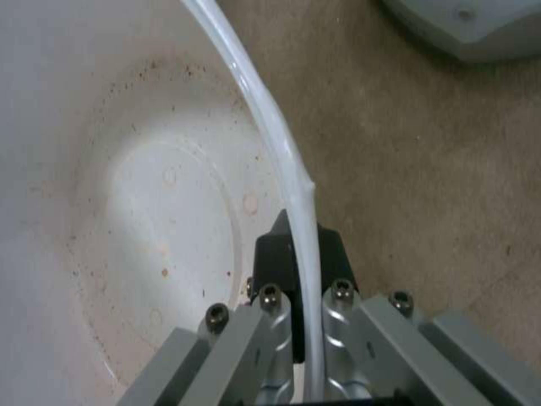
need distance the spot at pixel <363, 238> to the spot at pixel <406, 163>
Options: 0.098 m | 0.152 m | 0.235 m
0.152 m
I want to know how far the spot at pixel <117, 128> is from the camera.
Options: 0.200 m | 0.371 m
0.200 m
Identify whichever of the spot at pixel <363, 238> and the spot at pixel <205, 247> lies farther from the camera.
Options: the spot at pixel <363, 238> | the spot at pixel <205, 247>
the spot at pixel <363, 238>
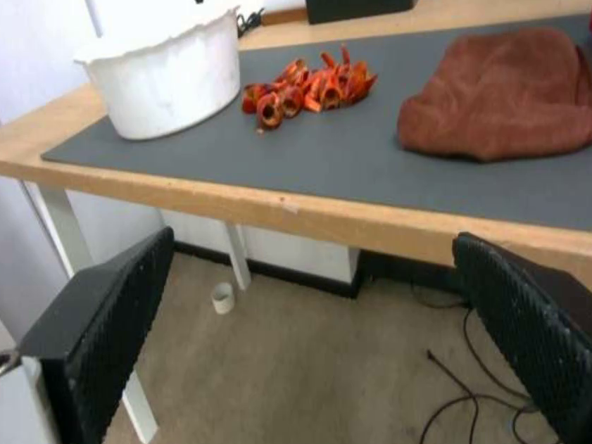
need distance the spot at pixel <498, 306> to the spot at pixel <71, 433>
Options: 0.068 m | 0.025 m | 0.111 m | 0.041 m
0.111 m
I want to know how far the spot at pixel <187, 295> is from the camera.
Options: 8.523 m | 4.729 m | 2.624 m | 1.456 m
1.456 m
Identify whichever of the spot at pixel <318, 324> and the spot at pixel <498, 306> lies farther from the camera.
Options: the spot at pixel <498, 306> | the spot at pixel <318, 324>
the spot at pixel <318, 324>
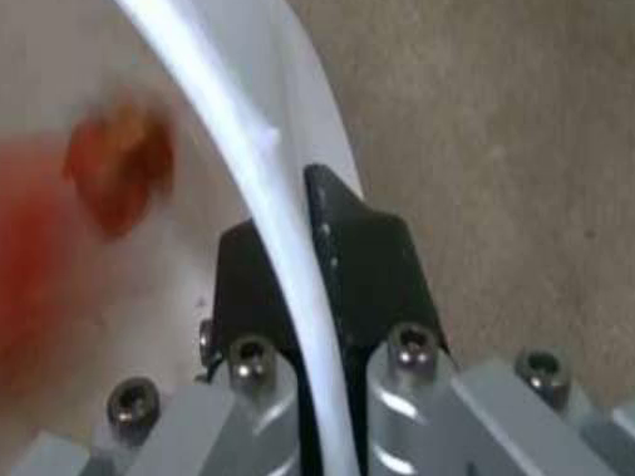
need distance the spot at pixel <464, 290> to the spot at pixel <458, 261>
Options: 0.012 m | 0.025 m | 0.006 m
0.025 m
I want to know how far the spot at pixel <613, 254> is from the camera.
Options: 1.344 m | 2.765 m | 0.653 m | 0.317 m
0.653 m
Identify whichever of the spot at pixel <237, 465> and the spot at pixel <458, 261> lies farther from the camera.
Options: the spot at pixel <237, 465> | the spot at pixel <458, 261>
the spot at pixel <458, 261>
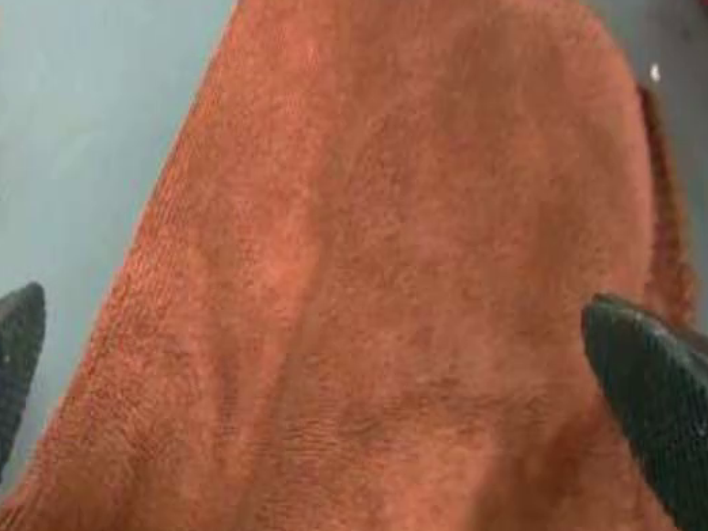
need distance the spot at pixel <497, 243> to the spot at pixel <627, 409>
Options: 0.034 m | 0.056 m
0.056 m
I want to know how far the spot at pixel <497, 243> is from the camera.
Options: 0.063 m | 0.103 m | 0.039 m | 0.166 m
0.166 m
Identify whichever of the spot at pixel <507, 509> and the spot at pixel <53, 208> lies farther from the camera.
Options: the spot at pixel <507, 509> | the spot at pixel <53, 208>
the spot at pixel <53, 208>
